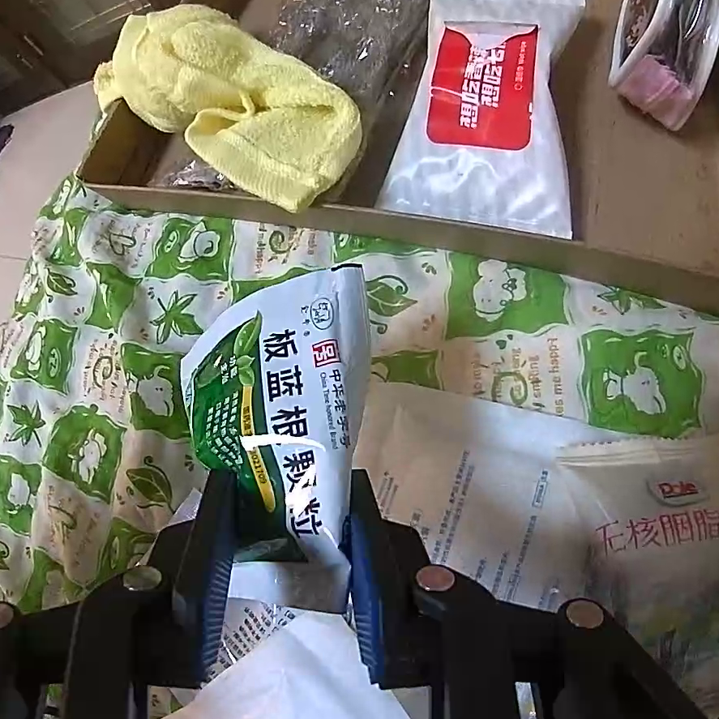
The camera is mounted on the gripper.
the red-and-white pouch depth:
6.1in
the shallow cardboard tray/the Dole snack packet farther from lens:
The shallow cardboard tray
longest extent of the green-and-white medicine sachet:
3.1in
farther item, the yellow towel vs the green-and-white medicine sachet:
The yellow towel
